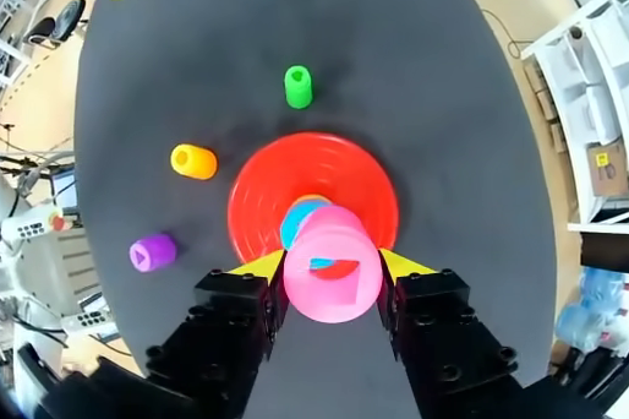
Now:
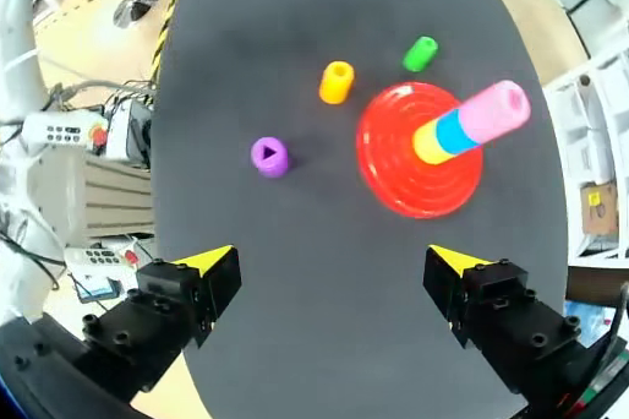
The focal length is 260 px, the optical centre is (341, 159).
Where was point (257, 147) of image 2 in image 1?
[132, 254]
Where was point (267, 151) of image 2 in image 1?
[139, 256]
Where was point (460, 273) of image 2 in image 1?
on the gripper
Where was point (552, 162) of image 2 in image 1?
[525, 176]
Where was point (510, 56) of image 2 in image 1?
[455, 40]
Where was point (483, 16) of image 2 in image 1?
out of view
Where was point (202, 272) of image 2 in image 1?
on the gripper
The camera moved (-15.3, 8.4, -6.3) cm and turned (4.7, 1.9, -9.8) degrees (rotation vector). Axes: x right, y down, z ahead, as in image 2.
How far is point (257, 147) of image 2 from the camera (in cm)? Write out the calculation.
Same point in image 1: (132, 254)
Lens distortion: too large to triangulate
Estimated depth ≈ 23.3 cm
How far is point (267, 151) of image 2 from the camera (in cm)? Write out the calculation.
Same point in image 1: (139, 256)
Lens distortion: too large to triangulate
Estimated depth ≈ 24.3 cm
